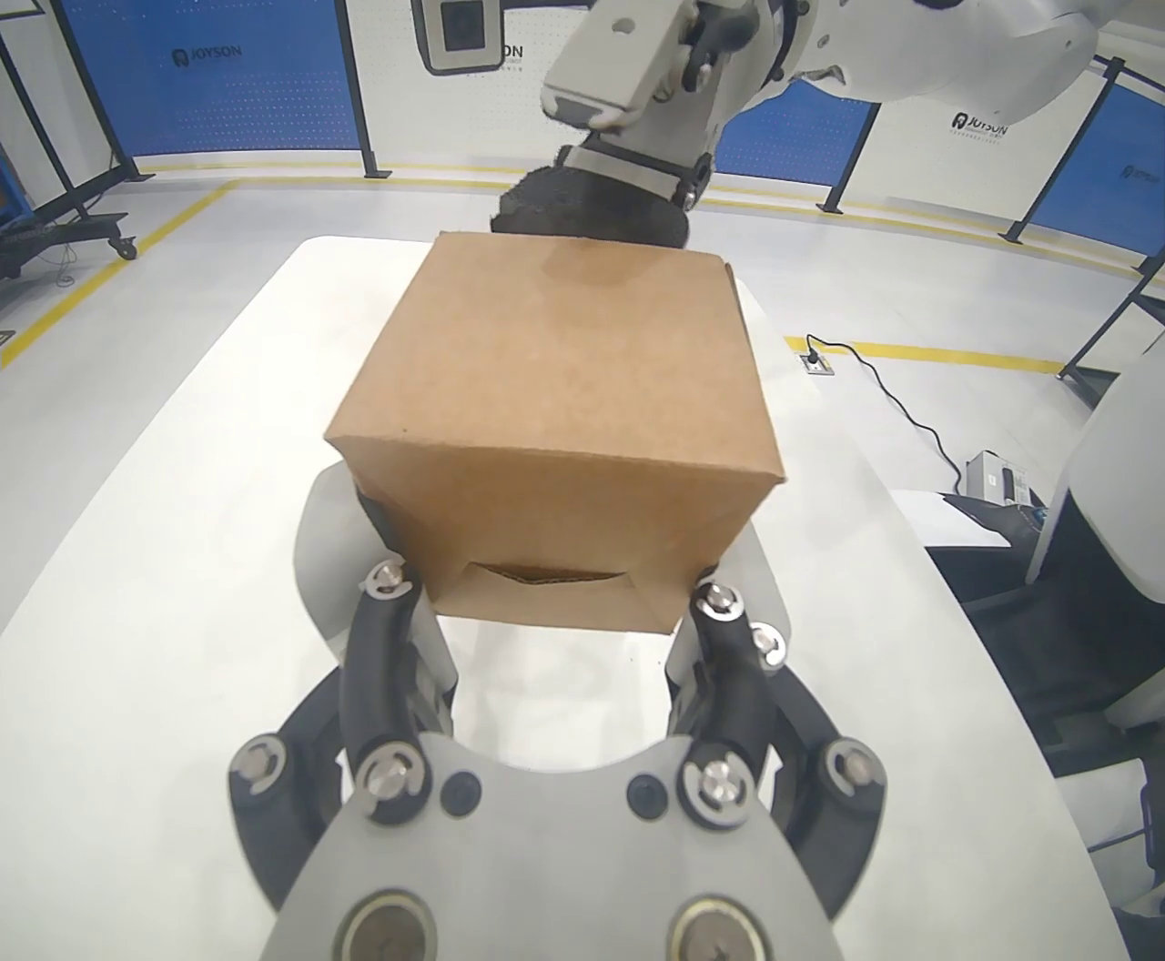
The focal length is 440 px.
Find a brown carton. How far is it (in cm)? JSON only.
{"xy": [556, 425], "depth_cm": 7.8}
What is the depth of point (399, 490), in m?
0.087
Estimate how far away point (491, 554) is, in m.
0.102
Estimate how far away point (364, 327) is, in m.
0.433
